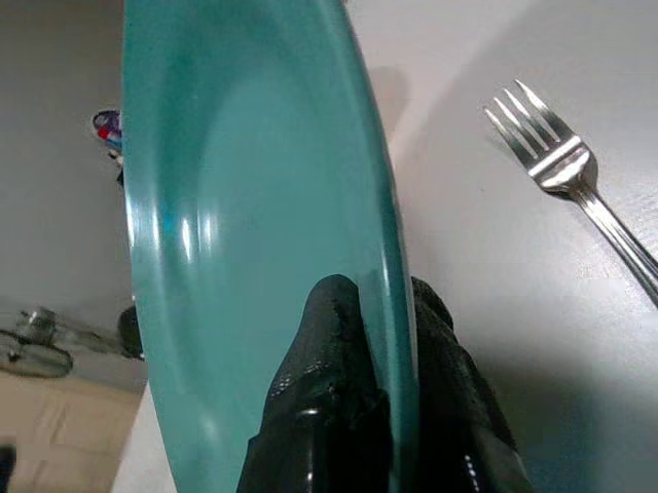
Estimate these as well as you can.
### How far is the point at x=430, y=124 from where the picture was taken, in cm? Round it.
Maybe 26 cm.

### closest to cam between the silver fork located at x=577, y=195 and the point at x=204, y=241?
The silver fork located at x=577, y=195 is in front.

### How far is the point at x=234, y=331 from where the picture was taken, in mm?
Maybe 184 mm.

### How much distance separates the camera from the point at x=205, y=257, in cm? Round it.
It's 21 cm away.

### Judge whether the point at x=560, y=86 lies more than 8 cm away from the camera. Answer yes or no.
Yes.

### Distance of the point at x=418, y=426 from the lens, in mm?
About 61 mm.

